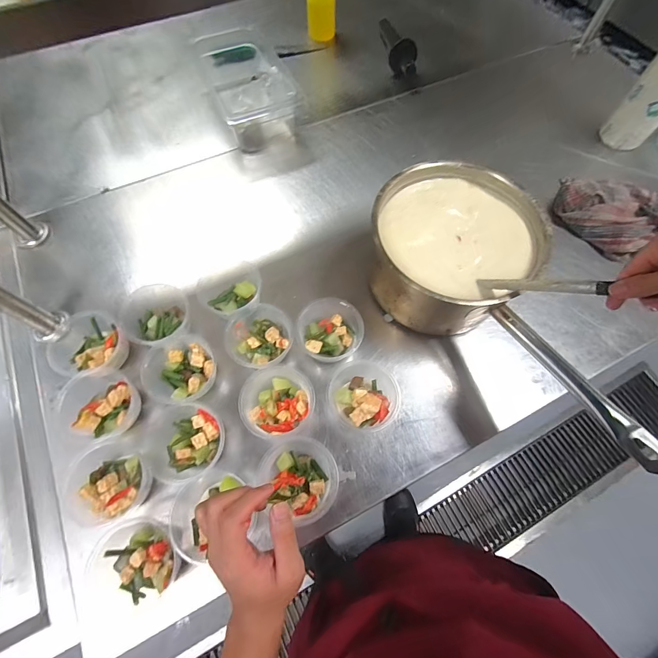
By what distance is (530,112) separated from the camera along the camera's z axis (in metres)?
0.759

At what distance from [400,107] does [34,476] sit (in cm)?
99.9

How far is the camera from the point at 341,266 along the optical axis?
1.974 feet

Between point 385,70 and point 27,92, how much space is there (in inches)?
35.65

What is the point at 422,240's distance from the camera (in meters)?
0.516

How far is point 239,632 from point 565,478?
1.408m

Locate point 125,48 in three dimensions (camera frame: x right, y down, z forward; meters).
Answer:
(-0.550, -0.759, 0.919)

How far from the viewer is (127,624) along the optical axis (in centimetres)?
44.4

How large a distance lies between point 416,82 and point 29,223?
3.144 feet

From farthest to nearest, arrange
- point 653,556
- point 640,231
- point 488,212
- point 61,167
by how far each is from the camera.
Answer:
point 653,556, point 61,167, point 640,231, point 488,212

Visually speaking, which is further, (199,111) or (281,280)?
(199,111)

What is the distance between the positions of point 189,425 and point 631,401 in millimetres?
1731

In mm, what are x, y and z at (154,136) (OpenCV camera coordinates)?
(-399, -440, 777)

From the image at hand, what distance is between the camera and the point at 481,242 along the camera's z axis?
1.698ft

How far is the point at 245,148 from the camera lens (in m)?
0.759

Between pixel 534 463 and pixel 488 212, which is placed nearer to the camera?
pixel 488 212

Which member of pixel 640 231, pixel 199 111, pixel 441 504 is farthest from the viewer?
pixel 441 504

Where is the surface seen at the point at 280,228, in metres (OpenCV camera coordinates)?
(-0.097, -0.201, 0.682)

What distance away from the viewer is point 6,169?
2.331 ft

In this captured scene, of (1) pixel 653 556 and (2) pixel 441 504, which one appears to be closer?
(2) pixel 441 504

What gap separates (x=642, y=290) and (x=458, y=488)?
1.156 metres

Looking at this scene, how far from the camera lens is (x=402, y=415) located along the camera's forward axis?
0.523 meters

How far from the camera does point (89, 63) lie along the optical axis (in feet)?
2.914
